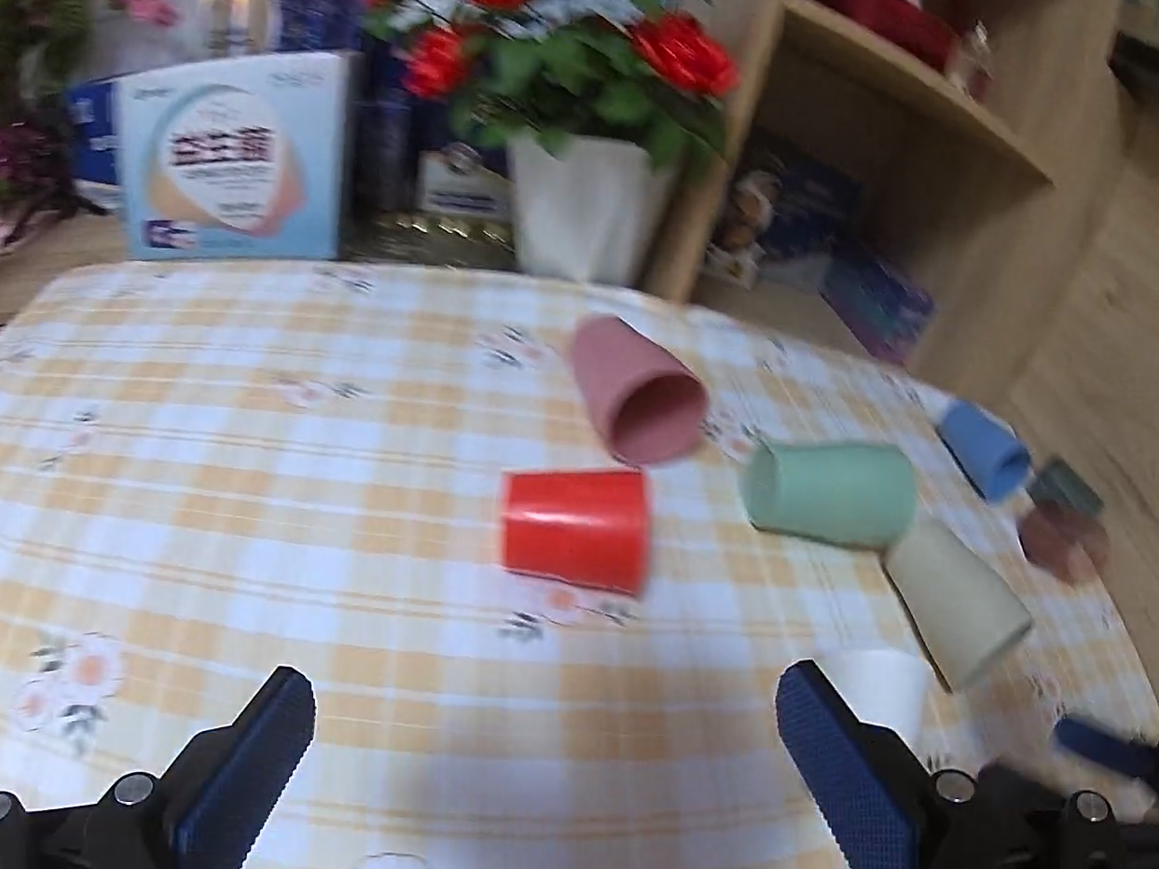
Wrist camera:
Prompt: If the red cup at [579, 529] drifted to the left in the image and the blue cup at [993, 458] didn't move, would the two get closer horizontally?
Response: no

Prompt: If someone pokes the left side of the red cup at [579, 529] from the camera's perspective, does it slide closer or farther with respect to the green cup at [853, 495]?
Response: closer

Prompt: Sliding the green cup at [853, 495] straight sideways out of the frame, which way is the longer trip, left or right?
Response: left

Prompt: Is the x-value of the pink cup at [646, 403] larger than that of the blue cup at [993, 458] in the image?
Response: no

